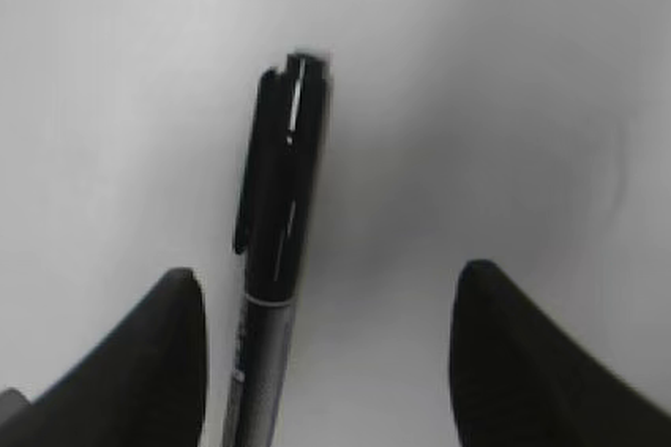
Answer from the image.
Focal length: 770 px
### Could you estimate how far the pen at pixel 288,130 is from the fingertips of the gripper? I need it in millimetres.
42 mm.

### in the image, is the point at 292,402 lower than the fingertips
Yes.

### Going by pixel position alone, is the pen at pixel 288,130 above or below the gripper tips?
Above.

